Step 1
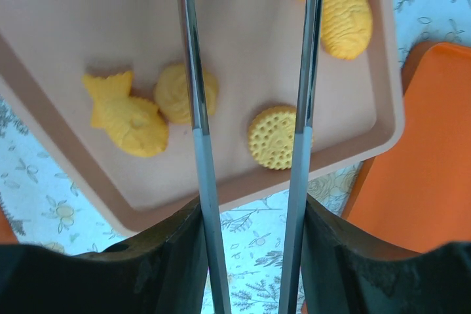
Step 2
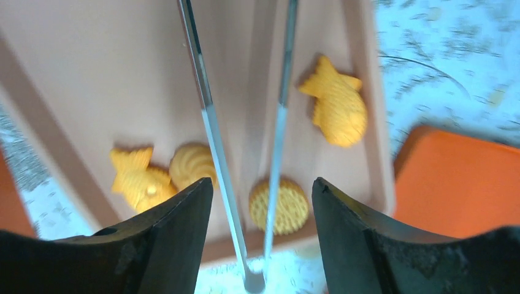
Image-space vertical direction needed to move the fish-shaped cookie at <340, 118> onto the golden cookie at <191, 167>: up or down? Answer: Down.
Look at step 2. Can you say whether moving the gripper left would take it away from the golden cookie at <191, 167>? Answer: No.
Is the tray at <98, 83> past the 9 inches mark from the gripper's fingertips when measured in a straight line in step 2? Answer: No.
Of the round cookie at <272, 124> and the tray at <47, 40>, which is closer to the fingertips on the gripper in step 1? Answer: The round cookie.
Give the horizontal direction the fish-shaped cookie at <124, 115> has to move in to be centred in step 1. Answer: Right.
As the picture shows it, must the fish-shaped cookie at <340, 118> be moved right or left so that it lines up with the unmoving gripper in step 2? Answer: Left.
